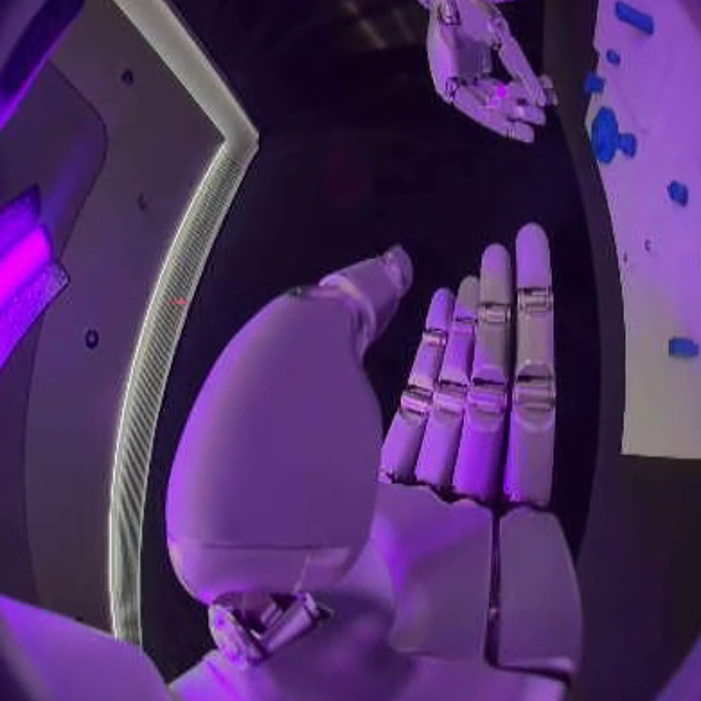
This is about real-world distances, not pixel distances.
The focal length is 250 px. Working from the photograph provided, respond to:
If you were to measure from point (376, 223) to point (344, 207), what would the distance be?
0.548ft

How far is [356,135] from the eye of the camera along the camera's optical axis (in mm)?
961

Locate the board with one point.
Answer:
(691, 252)

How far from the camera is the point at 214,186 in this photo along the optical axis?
122.0 cm

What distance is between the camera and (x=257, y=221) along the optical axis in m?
1.08

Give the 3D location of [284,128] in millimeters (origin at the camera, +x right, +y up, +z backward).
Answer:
(-453, 1173, -1324)

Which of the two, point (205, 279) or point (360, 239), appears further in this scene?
point (205, 279)

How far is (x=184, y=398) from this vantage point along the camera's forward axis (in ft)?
2.95

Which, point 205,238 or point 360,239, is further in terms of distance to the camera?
point 205,238

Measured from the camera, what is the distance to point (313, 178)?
1001 millimetres

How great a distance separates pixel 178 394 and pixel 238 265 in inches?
21.25

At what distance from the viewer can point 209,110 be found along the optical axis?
1.12 m

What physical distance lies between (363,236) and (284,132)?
108.4 centimetres

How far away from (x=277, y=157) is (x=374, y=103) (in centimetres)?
62.5

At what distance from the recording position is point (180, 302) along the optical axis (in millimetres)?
1035

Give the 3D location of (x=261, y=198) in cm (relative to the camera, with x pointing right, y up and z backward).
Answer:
(-47.9, 63.9, -114.5)

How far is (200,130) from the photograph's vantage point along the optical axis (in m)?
1.12
